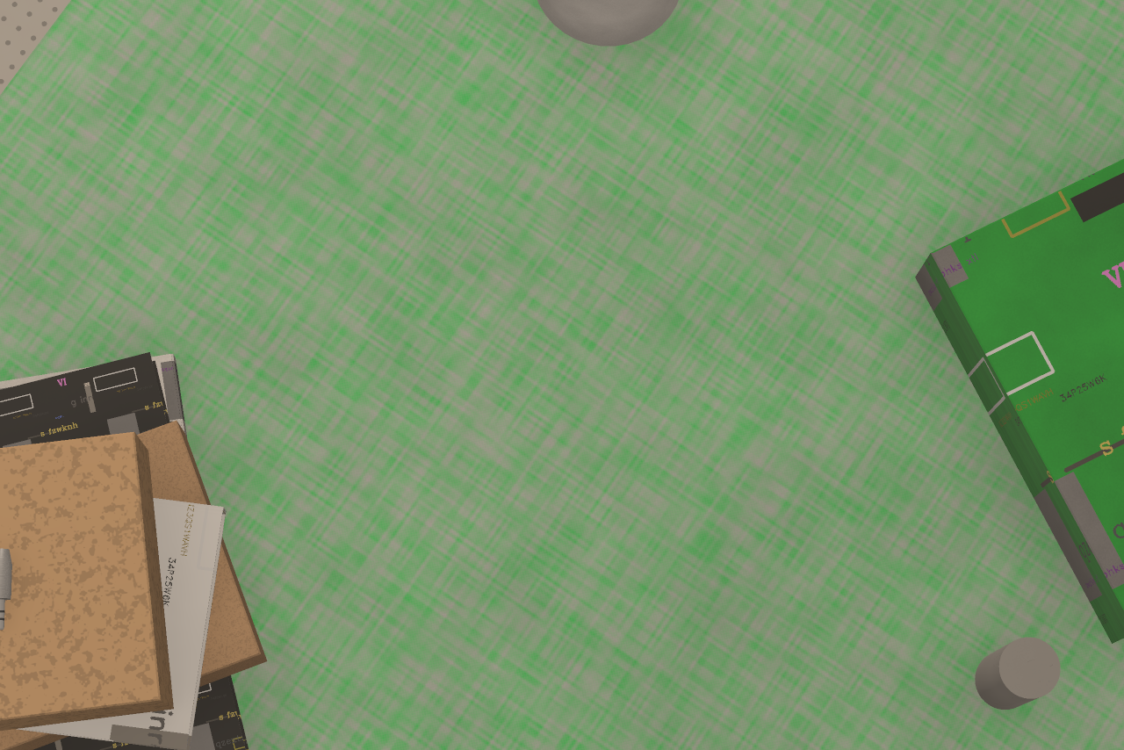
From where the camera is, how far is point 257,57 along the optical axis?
1.410m

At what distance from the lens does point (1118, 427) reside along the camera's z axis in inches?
52.17

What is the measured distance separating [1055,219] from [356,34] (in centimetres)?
38.0

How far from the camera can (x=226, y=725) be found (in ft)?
4.286

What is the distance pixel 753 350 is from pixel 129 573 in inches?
14.03

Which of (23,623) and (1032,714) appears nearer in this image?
(23,623)

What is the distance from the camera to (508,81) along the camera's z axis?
1.411 meters

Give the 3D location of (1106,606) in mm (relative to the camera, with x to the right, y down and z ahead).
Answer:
(273, 116, 1333)

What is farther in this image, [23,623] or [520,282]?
[520,282]

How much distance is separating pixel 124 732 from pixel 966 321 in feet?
1.515

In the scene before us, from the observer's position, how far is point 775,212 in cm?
139.9

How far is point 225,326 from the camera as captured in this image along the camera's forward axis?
4.529 ft

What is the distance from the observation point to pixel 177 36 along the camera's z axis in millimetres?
1412

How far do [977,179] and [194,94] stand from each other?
41.6cm

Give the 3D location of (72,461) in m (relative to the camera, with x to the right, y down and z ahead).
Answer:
(-0.226, 0.040, 1.228)

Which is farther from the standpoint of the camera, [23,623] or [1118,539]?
[1118,539]

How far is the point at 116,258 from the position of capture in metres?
1.387

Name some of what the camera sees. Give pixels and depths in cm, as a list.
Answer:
- cylinder (1018,674): 128.6 cm
